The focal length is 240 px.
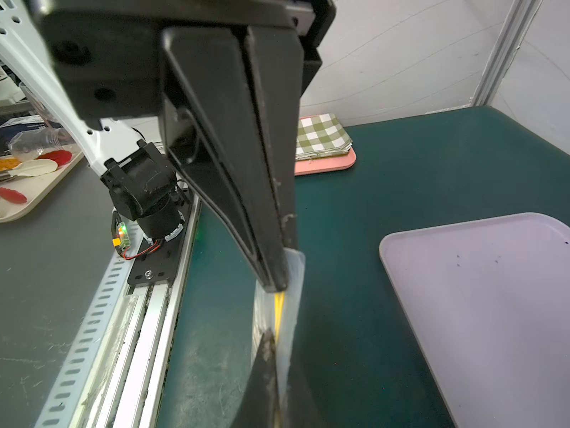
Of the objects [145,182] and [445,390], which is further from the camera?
[145,182]

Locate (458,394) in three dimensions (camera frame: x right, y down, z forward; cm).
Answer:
(17.5, 17.0, 25.5)

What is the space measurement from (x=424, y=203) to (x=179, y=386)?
17.61 inches

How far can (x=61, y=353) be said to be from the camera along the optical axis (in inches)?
11.73

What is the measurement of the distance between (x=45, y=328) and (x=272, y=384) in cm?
42.4

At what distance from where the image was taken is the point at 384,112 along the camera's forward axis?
661 millimetres

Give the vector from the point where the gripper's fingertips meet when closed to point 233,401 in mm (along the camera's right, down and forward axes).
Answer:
(-52, 139, 164)

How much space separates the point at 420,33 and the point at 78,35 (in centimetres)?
69.4

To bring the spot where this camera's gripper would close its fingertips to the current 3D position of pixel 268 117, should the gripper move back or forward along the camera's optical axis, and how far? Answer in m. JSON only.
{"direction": "back", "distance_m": 0.017}

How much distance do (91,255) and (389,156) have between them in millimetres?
608

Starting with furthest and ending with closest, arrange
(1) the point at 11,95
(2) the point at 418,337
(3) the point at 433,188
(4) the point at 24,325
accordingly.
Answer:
(1) the point at 11,95 → (3) the point at 433,188 → (4) the point at 24,325 → (2) the point at 418,337

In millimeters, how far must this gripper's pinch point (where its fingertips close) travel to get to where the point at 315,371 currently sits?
216

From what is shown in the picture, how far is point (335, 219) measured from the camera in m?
0.42

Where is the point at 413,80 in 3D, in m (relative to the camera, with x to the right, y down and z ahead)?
(0.322, -0.314, 0.614)

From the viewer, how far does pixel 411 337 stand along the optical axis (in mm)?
294

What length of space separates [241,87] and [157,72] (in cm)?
2.8

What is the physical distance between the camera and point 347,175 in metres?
0.50

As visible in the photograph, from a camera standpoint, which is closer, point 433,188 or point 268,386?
point 268,386

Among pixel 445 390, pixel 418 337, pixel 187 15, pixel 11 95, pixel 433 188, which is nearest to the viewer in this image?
pixel 187 15

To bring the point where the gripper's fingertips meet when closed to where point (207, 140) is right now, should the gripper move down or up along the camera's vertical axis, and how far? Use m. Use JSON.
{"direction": "up", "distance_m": 0.071}

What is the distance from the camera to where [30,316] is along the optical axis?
33.3cm

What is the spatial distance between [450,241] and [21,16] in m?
0.58

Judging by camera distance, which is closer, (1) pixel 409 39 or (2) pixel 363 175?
(2) pixel 363 175

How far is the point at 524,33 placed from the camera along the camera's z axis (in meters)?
0.55

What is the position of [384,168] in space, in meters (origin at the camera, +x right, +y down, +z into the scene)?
(0.206, -0.090, 0.508)

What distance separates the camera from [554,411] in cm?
24.4

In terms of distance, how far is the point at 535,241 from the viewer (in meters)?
0.37
